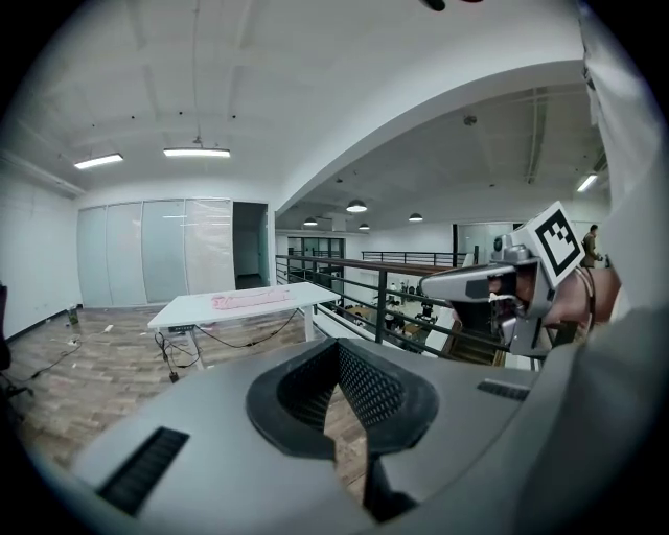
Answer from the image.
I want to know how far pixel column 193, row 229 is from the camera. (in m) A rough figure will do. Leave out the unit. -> 2.84
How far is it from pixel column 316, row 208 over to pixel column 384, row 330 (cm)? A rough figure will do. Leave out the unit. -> 694
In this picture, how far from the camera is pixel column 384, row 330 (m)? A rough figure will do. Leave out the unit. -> 1.28
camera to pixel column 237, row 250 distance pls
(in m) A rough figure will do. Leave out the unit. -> 5.91
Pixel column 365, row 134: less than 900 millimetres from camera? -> no
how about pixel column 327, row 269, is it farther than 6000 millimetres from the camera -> yes
